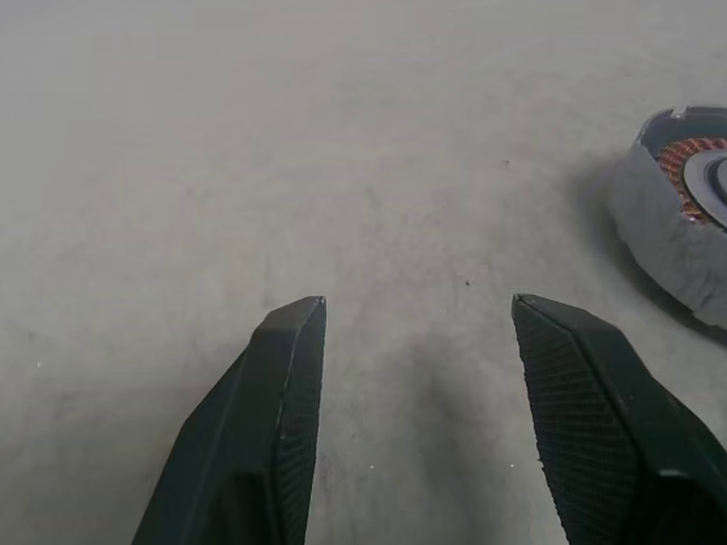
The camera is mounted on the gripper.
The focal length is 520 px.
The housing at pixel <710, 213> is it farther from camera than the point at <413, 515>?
yes
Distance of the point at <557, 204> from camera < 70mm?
no
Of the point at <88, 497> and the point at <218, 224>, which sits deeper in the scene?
the point at <218, 224>
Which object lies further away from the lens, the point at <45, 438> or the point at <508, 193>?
the point at <508, 193>
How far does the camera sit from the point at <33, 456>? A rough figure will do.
86mm
